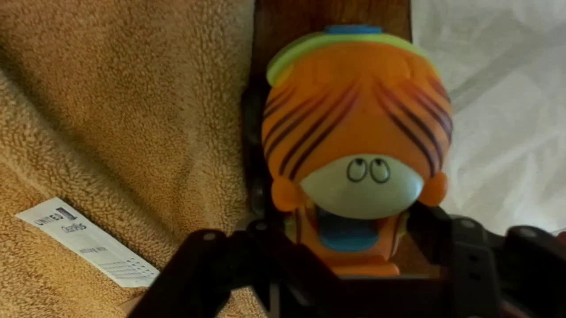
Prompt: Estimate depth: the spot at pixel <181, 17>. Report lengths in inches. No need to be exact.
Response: 5 inches, roughly.

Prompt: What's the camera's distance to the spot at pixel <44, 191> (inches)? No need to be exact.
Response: 6 inches.

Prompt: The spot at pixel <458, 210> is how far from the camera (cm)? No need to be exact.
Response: The camera is 20 centimetres from the spot at pixel <458, 210>.

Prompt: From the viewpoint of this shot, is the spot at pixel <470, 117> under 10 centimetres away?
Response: no

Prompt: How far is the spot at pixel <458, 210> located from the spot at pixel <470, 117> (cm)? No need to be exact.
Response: 6 centimetres or so.

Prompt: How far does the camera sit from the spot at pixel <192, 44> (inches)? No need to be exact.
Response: About 6 inches from the camera.

